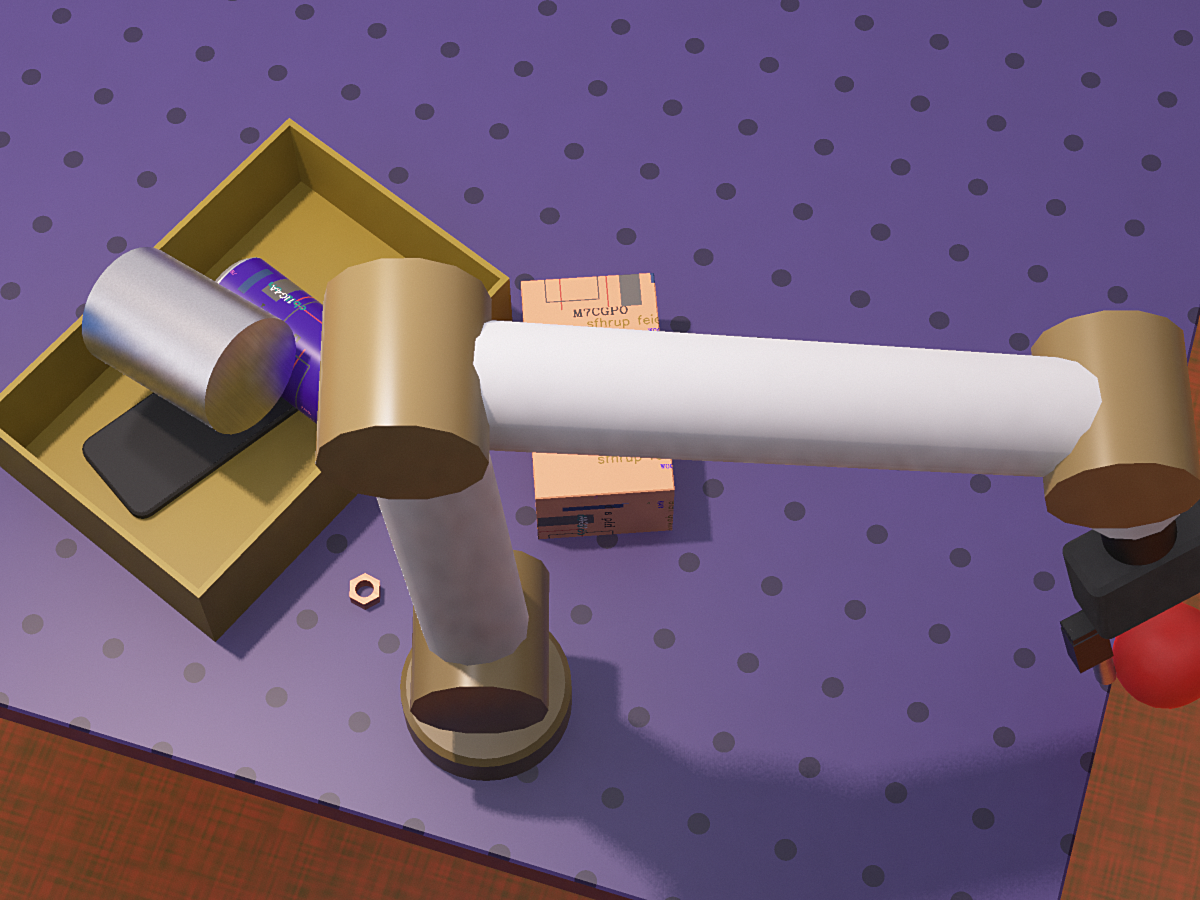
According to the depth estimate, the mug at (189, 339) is 1.59 meters from the camera.
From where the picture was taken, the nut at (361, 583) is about 1.66 meters away.
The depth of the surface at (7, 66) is 1.85 meters.
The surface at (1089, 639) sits 1.49 meters from the camera.
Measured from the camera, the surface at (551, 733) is 1.58 meters away.
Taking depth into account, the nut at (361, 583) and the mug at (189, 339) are 0.20 meters apart.
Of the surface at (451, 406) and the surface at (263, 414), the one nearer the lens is the surface at (451, 406).
